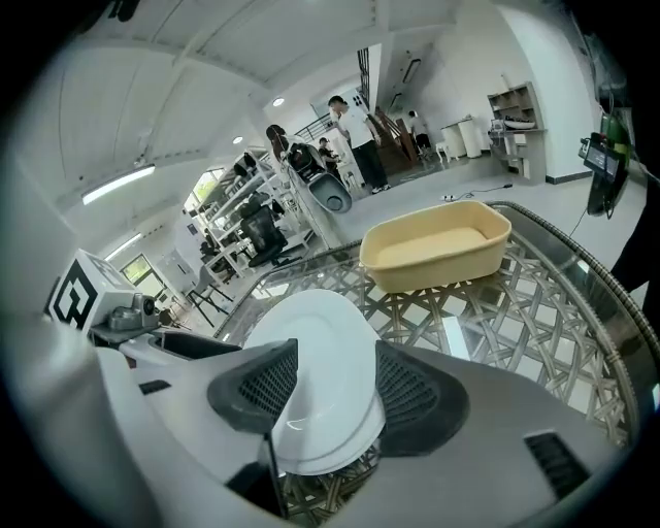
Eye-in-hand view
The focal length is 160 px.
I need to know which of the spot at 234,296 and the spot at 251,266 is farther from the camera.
The spot at 234,296.
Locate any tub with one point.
437,245
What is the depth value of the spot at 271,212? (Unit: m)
The camera is 2.09 m from the spot at 271,212.
